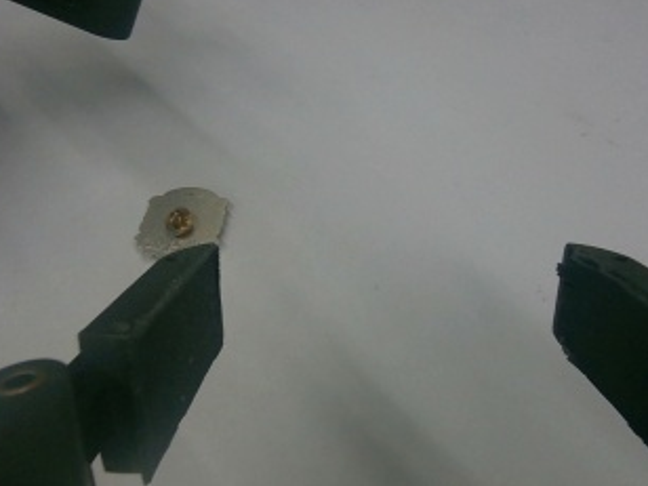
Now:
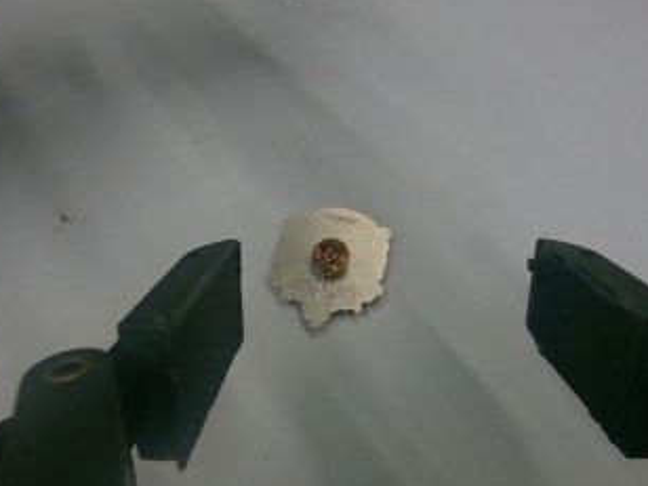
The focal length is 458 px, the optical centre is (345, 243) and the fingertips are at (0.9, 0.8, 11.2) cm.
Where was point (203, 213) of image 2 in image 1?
[87, 203]
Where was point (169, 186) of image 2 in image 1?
[60, 185]
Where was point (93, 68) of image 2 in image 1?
out of view
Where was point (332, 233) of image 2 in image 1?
[181, 203]
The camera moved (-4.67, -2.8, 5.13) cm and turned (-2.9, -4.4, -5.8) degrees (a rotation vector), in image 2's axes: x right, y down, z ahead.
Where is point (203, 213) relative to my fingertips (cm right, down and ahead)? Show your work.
In image 1: (87, 203)
Lens distortion: small
With the camera's turn undone = (87, 203) rotated by (2.9, 4.4, 5.8) degrees = (136, 158)
Parallax in x = 136 − 203 = -67 px
Pixels from centre = 136 − 345 = -209 px
Depth = (focal length × move right − pixels from centre × move ahead) / parallax = (458 × (-4.67) − (-209) × 5.13) / (-67) = (-2138.86 − (-1072.17)) / (-67) = -1066.69 / (-67) = 15.9 cm
Right of the camera = (x − centre x) × depth / focal length = (203 − 345) × 15.9 / 458 = -4.9 cm
Down from the camera = (y − centre y) × depth / focal length = (213 − 243) × 15.9 / 458 = -1.0 cm
From the fingertips = (right, down, depth) − fingertips = (-4.9, -1.0, 15.9) − (0.9, 0.8, 11.2) = (-5.8, -1.8, 4.7) cm
Would the fingertips close on that exact spot? no
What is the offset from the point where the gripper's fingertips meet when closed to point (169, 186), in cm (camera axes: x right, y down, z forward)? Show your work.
In image 1: (60, 185)
Lens distortion: small
With the camera's turn undone = (60, 185) rotated by (2.9, 4.4, 5.8) degrees = (112, 138)
Parallax in x = 112 − 169 = -57 px
Pixels from centre = 112 − 345 = -233 px
Depth = (focal length × move right − pixels from centre × move ahead) / parallax = (458 × (-4.67) − (-233) × 5.13) / (-57) = (-2138.86 − (-1195.29)) / (-57) = -943.57 / (-57) = 16.6 cm
Right of the camera = (x − centre x) × depth / focal length = (169 − 345) × 16.6 / 458 = -6.4 cm
Down from the camera = (y − centre y) × depth / focal length = (186 − 243) × 16.6 / 458 = -2.1 cm
From the fingertips = (right, down, depth) − fingertips = (-6.4, -2.1, 16.6) − (0.9, 0.8, 11.2) = (-7.3, -2.9, 5.4) cm
Would the fingertips close on that exact spot? no
